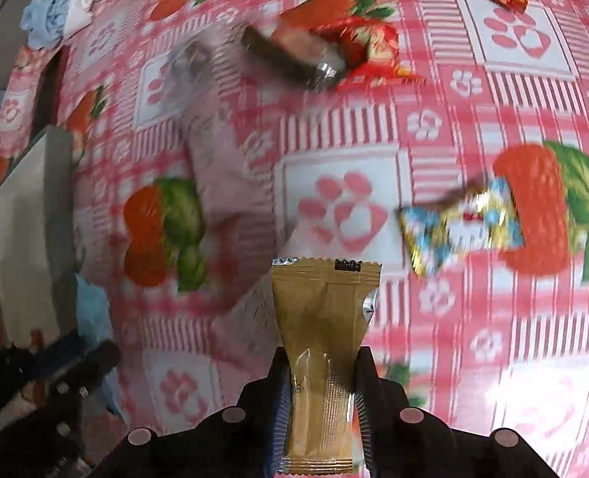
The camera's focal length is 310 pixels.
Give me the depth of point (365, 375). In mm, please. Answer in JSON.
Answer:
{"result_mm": 93}
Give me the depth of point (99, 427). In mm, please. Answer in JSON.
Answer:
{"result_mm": 254}
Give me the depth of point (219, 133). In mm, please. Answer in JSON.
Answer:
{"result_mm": 202}
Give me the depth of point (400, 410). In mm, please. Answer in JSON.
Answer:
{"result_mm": 74}
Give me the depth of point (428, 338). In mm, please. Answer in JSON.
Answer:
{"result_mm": 156}
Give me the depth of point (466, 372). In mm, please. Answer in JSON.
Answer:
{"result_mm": 148}
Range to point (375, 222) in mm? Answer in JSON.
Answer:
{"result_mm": 168}
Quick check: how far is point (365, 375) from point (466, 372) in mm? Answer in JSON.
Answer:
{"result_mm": 98}
